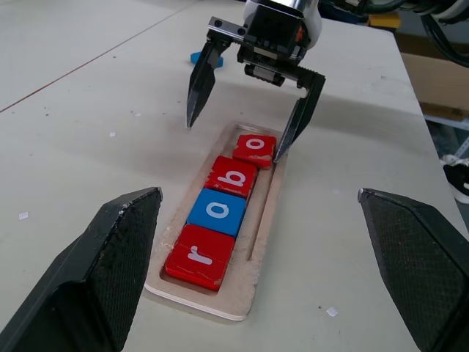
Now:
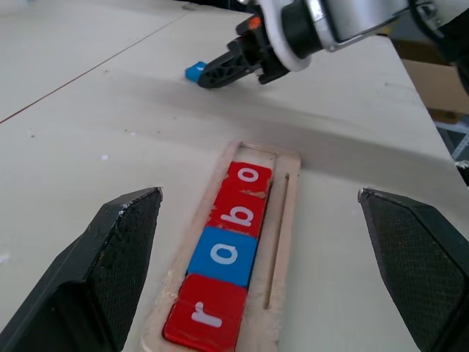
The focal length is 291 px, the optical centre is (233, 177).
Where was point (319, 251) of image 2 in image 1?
[301, 213]
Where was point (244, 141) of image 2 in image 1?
[240, 123]
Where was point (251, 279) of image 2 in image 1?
[240, 231]
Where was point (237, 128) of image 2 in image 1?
[235, 109]
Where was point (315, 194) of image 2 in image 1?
[302, 167]
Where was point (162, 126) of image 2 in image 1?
[167, 105]
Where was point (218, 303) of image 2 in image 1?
[209, 247]
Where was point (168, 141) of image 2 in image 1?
[172, 119]
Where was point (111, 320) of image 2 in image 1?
on the gripper
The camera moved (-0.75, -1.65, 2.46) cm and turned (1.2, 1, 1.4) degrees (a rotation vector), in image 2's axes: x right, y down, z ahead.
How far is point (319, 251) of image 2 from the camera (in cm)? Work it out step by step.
In image 1: (301, 213)
Lens distortion: small
Corrected for the turn = (301, 213) rotated by (-1.2, -1, -1.4) degrees = (297, 217)
Disparity in y = 217 - 251 = -34 px
Pixels from centre = 217 - 177 = 40 px
Depth = (focal length × move down - pixels from centre × move ahead) / disparity = (291 × (-1.65) - 40 × 2.46) / (-34) = (-480.15 - 98.4) / (-34) = -578.55 / (-34) = 17.0 cm
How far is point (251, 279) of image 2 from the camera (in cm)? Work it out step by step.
In image 1: (240, 231)
Lens distortion: small
Corrected for the turn = (240, 231) rotated by (-1.2, -1, -1.4) degrees = (236, 237)
Disparity in y = 237 - 279 = -42 px
Pixels from centre = 237 - 177 = 60 px
Depth = (focal length × move down - pixels from centre × move ahead) / disparity = (291 × (-1.65) - 60 × 2.46) / (-42) = (-480.15 - 147.6) / (-42) = -627.75 / (-42) = 14.9 cm
